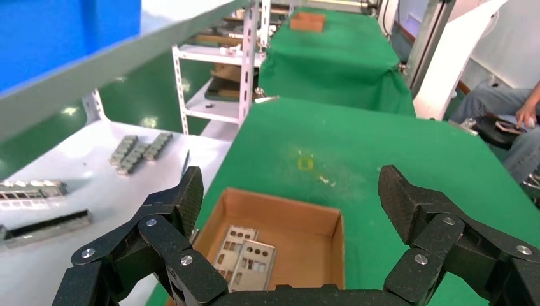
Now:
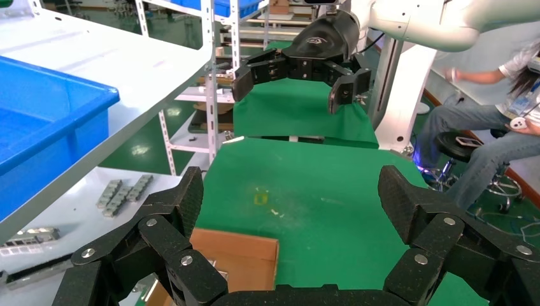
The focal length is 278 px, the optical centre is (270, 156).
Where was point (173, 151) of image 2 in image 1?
[188, 117]
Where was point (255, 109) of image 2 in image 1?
[283, 73]
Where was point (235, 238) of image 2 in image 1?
[287, 204]
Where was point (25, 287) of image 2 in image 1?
[27, 246]
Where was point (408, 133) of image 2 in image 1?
[441, 115]
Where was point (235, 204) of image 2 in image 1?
[276, 167]
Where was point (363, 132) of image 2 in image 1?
[402, 106]
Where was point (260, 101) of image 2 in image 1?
[290, 65]
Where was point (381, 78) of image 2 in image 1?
[418, 54]
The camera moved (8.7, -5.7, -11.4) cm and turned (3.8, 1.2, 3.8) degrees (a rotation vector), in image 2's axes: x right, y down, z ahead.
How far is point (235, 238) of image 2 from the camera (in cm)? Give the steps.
In image 1: (287, 204)
Lens distortion: small
Without the rotation = (287, 204) rotated by (-3.8, -1.2, -3.8) degrees = (285, 222)
Disparity in x = 285 - 235 = 50 px
Pixels from centre = 285 - 270 = 15 px
Depth = (focal length * move right - pixels from centre * move ahead) / disparity = (278 * 8.7 - 15 * (-11.4)) / 50 = (2418.6 - (-171)) / 50 = 2589.6 / 50 = 51.8 cm
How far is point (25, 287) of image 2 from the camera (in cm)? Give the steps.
In image 1: (27, 246)
Lens distortion: small
Without the rotation = (27, 246) rotated by (-3.8, -1.2, -3.8) degrees = (17, 286)
Disparity in x = 17 - 25 = -8 px, too small to triangulate
Estimated depth ~ 59.3 cm
